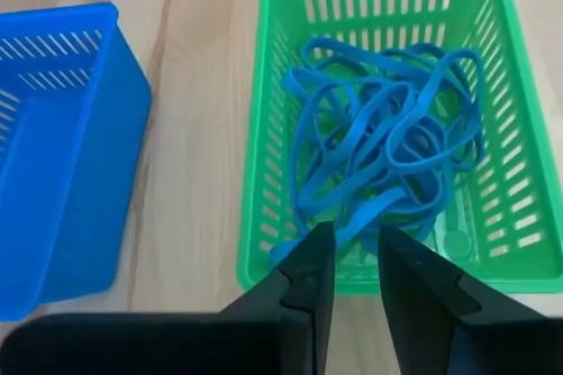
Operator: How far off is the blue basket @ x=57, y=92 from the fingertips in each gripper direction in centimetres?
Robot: left: 18.5 cm; up: 2.2 cm; forward: 14.4 cm
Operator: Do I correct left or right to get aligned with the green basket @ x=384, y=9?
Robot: right
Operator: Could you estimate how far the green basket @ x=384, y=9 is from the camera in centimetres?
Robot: 19.1 cm
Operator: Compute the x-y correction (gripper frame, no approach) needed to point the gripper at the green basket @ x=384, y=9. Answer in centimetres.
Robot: right: 2.1 cm; up: 6.9 cm
